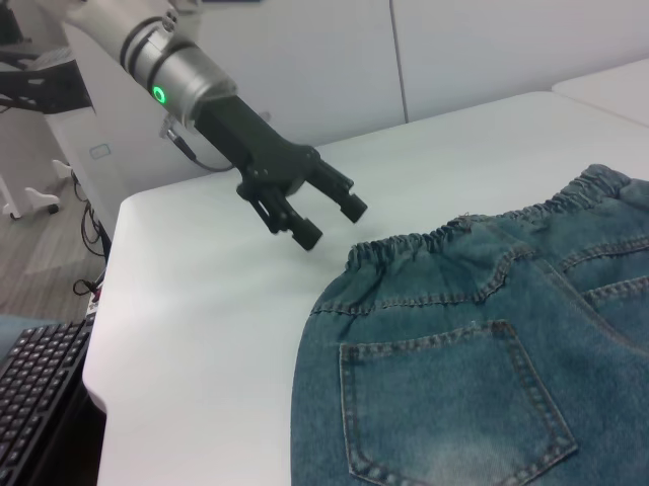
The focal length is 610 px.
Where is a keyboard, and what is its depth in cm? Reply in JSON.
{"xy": [42, 369], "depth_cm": 52.9}
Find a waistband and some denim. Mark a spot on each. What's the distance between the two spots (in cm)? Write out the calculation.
Waistband: at (598, 182), depth ≈ 55.8 cm
Denim: at (474, 353), depth ≈ 40.2 cm
Gap in the image plane ≈ 19.5 cm
Depth gap = 55.8 - 40.2 = 15.6 cm
Straight-line distance = sqrt(gap in the image plane^2 + depth gap^2) = sqrt(19.5^2 + 15.6^2) = 25.0 cm
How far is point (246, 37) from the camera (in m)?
0.753
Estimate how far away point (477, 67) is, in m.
0.830
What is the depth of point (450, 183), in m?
0.640
